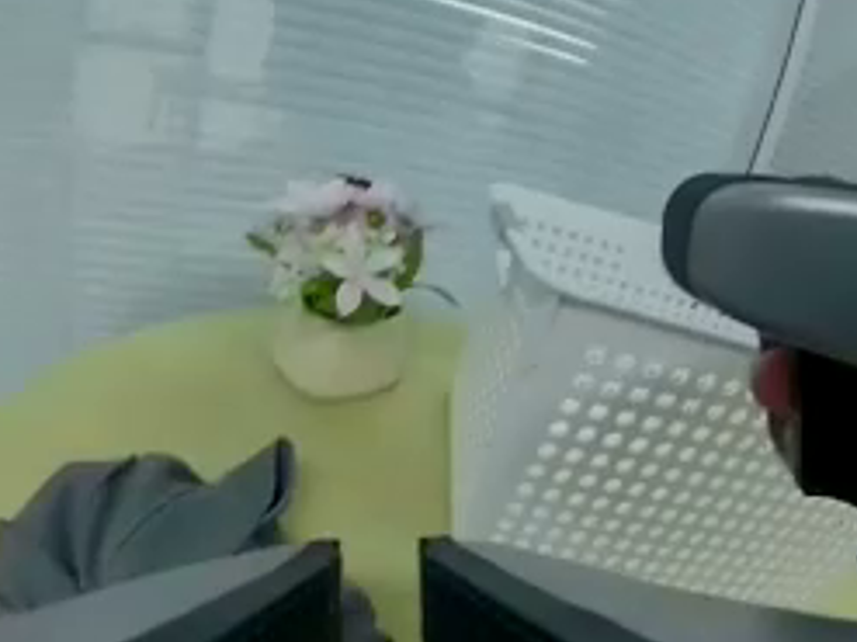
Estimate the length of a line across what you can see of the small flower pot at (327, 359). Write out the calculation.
Actual span ≈ 12.6 cm
Edge pixels: (271, 347), (406, 360)
Span in pixels = sqrt((406 - 271)^2 + (360 - 347)^2) = 136 px
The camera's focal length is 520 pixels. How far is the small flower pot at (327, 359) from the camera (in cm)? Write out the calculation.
Distance = focal length * actual span / span in pixels = 520 * 12.6 / 136 = 48.2 cm
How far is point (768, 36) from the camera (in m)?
0.62
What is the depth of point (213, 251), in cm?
64.0
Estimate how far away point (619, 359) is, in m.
0.25
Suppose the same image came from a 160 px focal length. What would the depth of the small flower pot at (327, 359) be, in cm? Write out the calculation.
Distance = focal length * actual span / span in pixels = 160 * 12.6 / 136 = 14.8 cm
